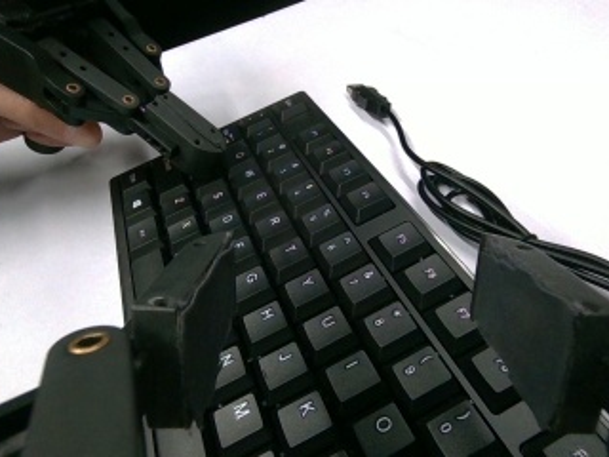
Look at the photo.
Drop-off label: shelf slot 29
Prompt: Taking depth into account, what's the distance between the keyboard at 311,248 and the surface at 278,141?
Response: 0.074 m

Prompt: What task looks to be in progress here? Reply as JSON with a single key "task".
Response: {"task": "handling or pressing keys on a keyboard with grippers"}

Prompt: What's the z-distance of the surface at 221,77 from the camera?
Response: 0.326 m

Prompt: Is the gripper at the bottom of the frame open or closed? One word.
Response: Open

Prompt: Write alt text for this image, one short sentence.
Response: Two black grippers work around a black keyboard on a white surface, with a coiled cable beside it.

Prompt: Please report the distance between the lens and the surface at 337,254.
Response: 0.161 m

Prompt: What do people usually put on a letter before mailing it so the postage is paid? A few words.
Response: A postage stamp

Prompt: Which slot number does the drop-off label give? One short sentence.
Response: The label gives slot 29.

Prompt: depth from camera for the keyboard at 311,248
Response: 0.172 m

